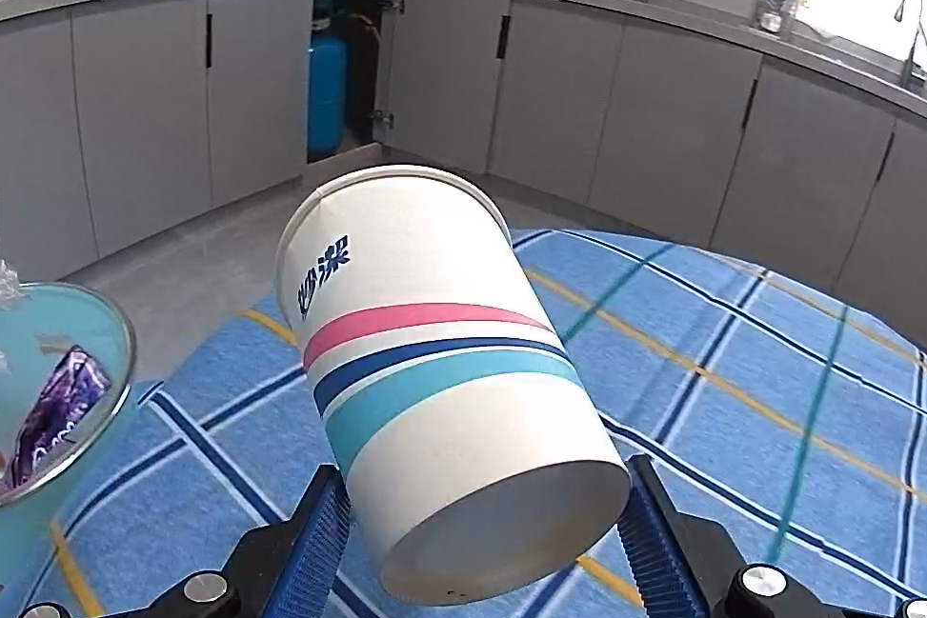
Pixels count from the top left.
What width must the gripper clear to close on the paper cup?
=> 0.049 m
Say the depth of the paper cup.
=> 0.093 m
